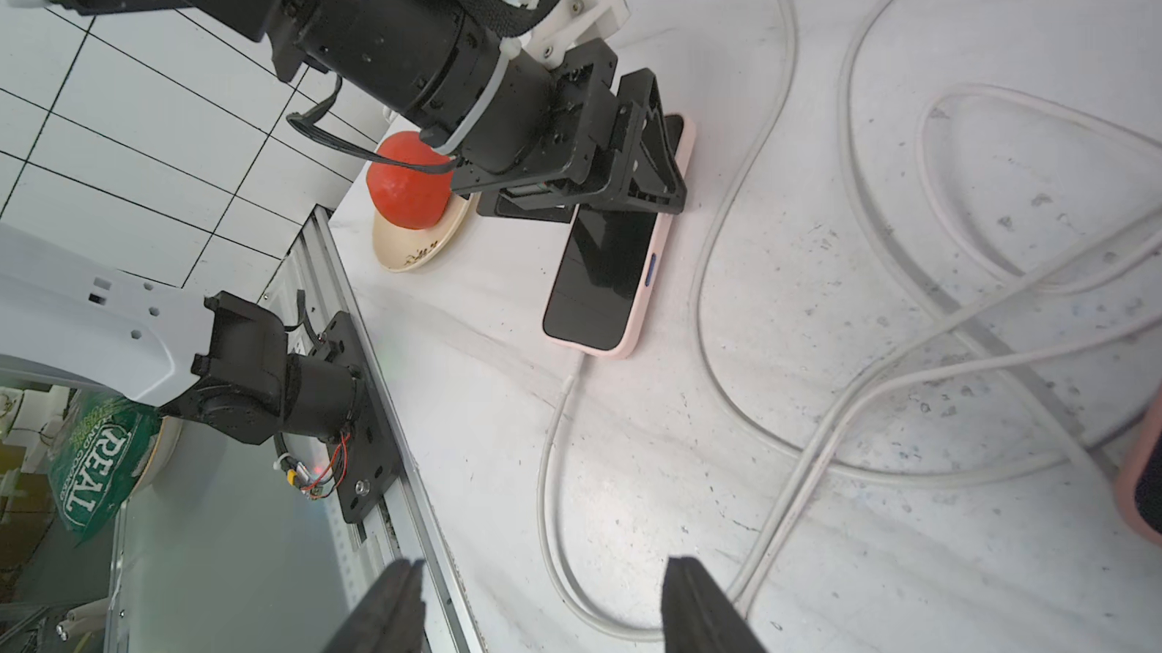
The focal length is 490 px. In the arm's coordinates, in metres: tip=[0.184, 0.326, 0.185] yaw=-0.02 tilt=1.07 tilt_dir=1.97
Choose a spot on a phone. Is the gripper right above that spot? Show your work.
Phone: pixel (601, 281)
Where the gripper would land: (775, 575)
Error right in the picture ≈ -0.072 m
Error up in the picture ≈ 0.155 m
Picture right, in the arm's axes = (cos(yaw), sin(yaw)) = (cos(-0.02), sin(-0.02)) = (1.000, -0.020)
Picture up, in the arm's axes = (-sin(yaw), cos(yaw)) = (0.020, 1.000)
Move = error right × picture right + error up × picture up = -0.072 × (1.000, -0.020) + 0.155 × (0.020, 1.000) = (-0.069, 0.156) m
Goal = tip + move = (0.184, 0.326) + (-0.069, 0.156) = (0.115, 0.482) m
Length of the move = √((-0.069)² + 0.156²) = 0.171 m
Lined up (within 0.02 m)? 0.171 ≥ 0.02, so no
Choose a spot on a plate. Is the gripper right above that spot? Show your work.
Plate: pixel (426, 255)
Where the gripper would land: (775, 575)
Error right in the picture ≈ -0.255 m
Error up in the picture ≈ 0.239 m
Picture right, in the arm's axes = (cos(yaw), sin(yaw)) = (cos(-0.02), sin(-0.02)) = (1.000, -0.020)
Picture up, in the arm's axes = (-sin(yaw), cos(yaw)) = (0.020, 1.000)
Move = error right × picture right + error up × picture up = -0.255 × (1.000, -0.020) + 0.239 × (0.020, 1.000) = (-0.250, 0.244) m
Goal = tip + move = (0.184, 0.326) + (-0.250, 0.244) = (-0.066, 0.570) m
Length of the move = √((-0.250)² + 0.244²) = 0.349 m
Lined up (within 0.02 m)? 0.349 ≥ 0.02, so no
